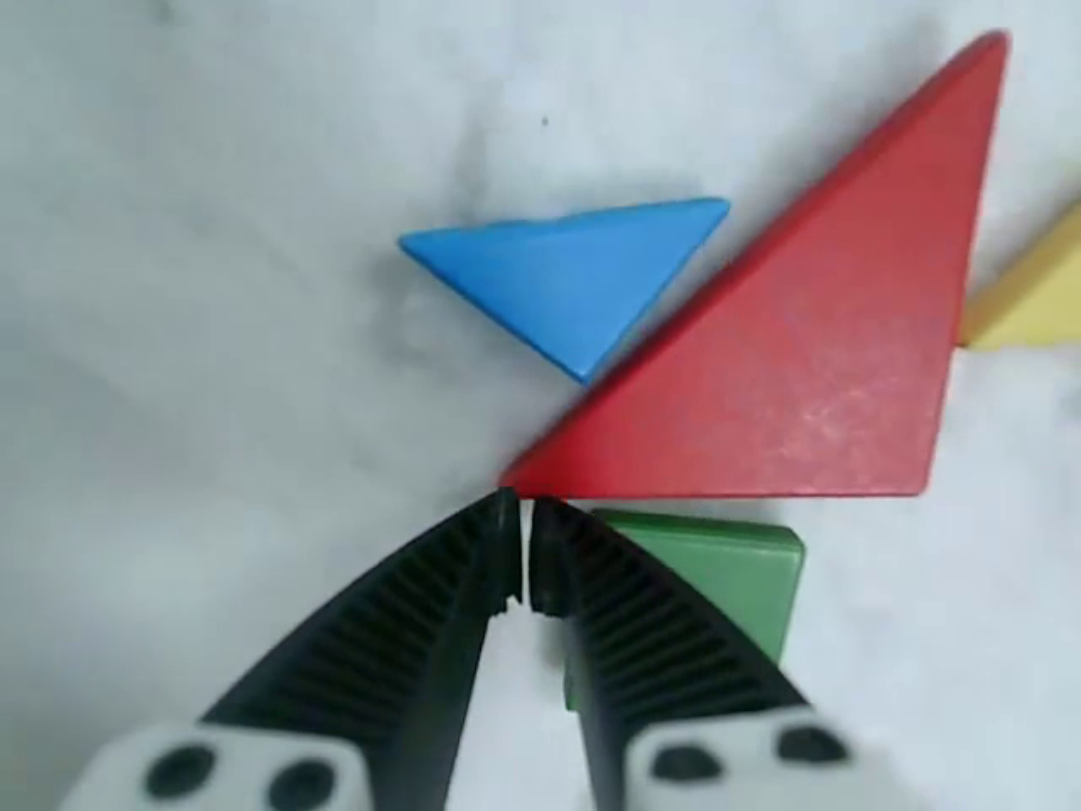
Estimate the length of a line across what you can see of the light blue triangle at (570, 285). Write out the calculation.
Physical size ≈ 2.4 cm
Opposite edges: (563, 218), (582, 381)
Size in the image = √((582 − 563)² + (381 − 218)²) = 164 px
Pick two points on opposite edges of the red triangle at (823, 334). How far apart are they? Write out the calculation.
Physical size ≈ 4.4 cm
Opposite edges: (746, 250), (931, 451)
Size in the image = √((931 − 746)² + (451 − 250)²) = 273 px
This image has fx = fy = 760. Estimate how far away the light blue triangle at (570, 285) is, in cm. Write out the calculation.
Distance from the camera = focal length × physical size / size in the image = 760 × 2.4 / 164 = 11.1 cm
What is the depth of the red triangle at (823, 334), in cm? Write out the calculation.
Distance from the camera = focal length × physical size / size in the image = 760 × 4.4 / 273 = 12.2 cm
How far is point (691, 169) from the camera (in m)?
0.116
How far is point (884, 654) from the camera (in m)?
0.144
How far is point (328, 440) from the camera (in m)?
0.125
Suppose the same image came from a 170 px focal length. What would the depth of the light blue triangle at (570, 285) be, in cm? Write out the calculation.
Distance from the camera = focal length × physical size / size in the image = 170 × 2.4 / 164 = 2.5 cm
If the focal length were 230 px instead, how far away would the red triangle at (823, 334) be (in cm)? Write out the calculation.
Distance from the camera = focal length × physical size / size in the image = 230 × 4.4 / 273 = 3.7 cm
